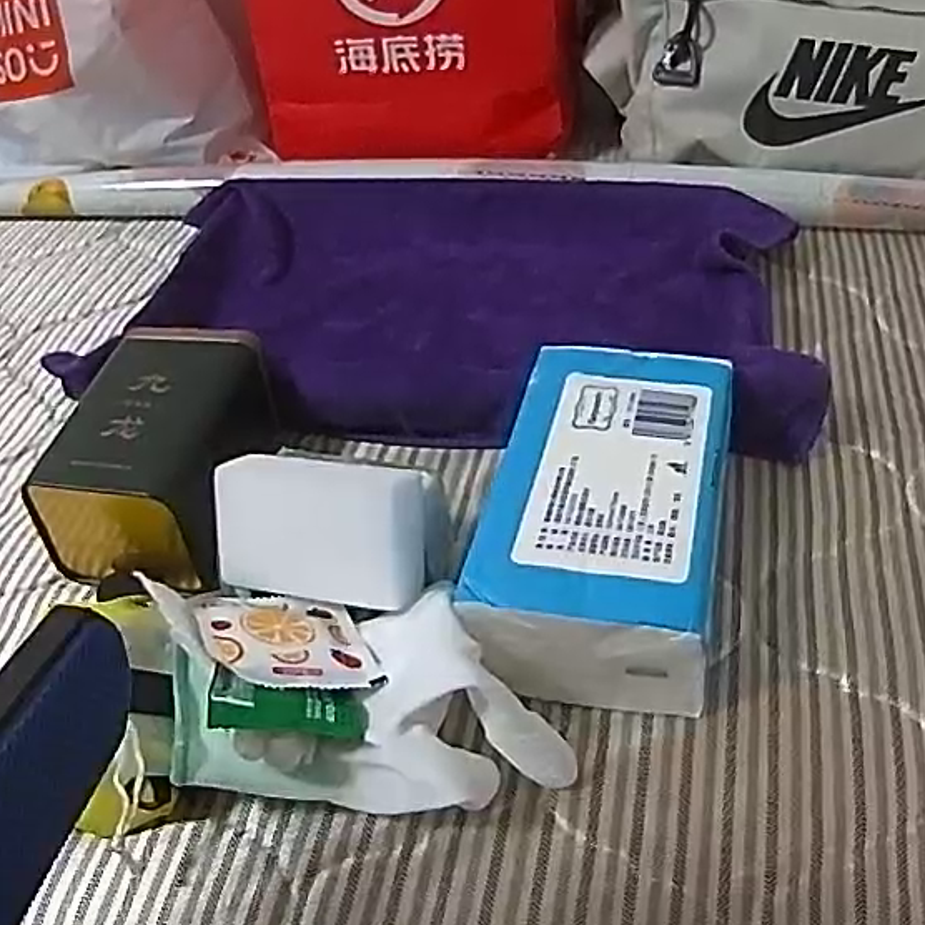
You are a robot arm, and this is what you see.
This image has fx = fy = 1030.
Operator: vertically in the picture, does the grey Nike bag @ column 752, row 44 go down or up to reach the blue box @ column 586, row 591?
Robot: down
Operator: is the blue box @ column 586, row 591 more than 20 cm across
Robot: no
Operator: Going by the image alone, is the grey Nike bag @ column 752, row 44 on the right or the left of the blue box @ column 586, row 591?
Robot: right
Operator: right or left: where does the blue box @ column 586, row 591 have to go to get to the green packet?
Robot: left
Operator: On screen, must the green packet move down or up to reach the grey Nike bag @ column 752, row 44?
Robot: up
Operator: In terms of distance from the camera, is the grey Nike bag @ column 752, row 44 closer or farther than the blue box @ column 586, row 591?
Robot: farther
